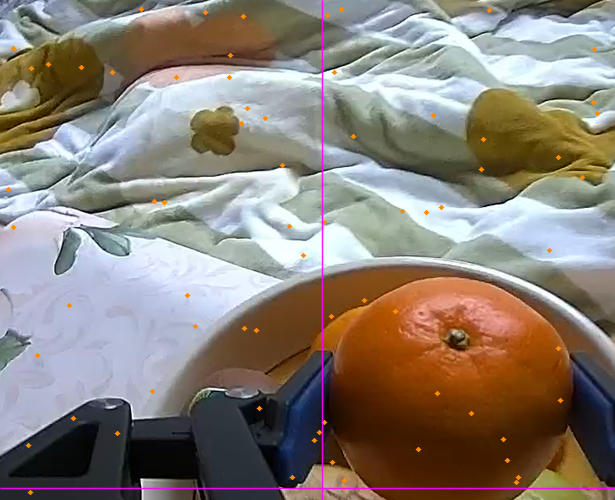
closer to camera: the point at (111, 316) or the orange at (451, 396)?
The orange at (451, 396).
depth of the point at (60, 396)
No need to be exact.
~12 inches.
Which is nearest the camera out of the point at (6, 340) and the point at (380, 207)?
The point at (6, 340).
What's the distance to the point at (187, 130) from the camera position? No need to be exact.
~28 inches.
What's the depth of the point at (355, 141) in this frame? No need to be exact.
~26 inches.
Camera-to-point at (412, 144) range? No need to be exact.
~25 inches.
